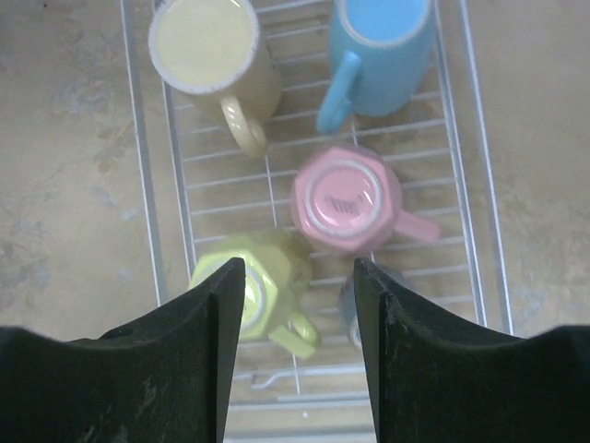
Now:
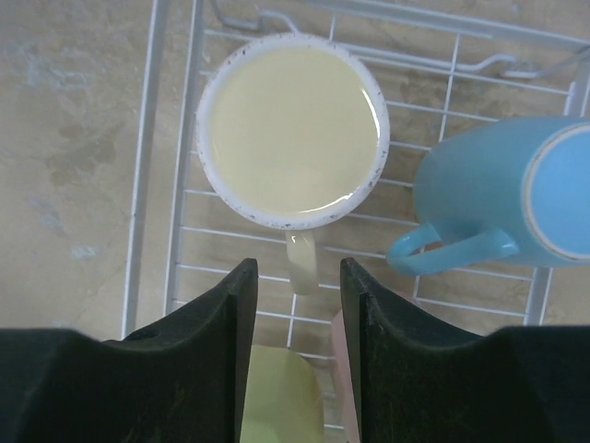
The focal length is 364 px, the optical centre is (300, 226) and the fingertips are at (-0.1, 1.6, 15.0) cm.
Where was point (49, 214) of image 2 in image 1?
[102, 194]
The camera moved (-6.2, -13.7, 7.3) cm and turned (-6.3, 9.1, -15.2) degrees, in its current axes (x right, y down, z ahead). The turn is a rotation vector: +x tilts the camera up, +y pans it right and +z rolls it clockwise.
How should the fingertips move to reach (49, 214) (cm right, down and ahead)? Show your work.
In image 1: (102, 194)
Lens distortion: small
Corrected for the turn = (102, 194) rotated by (6.3, -9.1, 15.2) degrees = (37, 81)
Disparity in y = 81 - 214 = -133 px
Pixels from centre = 81 - 226 = -145 px
Depth = (focal length · move down - pixels from centre · move ahead) / disparity = (364 · (-13.7) - (-145) · 7.3) / (-133) = (-4986.8 - (-1058.5)) / (-133) = -3928.3 / (-133) = 29.5 cm
Right of the camera ≈ -20.8 cm
Down from the camera ≈ -1.0 cm
Offset = (right, down, depth) - fingertips = (-20.8, -1.0, 29.5) - (-0.1, 1.6, 15.0) = (-20.7, -2.6, 14.5) cm
Would the fingertips close on that exact spot? no
